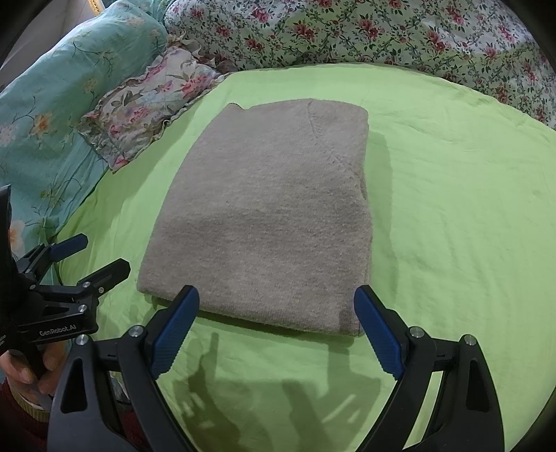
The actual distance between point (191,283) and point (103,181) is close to 54.4 centimetres.
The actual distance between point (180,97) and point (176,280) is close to 52.9 centimetres.
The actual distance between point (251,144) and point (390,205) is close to 17.4 centimetres.
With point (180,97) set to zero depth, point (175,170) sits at -11.2 centimetres.
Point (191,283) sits 18.3 centimetres from the camera.
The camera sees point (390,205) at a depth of 20.6 centimetres.
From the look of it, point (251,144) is 24.2 centimetres from the camera.
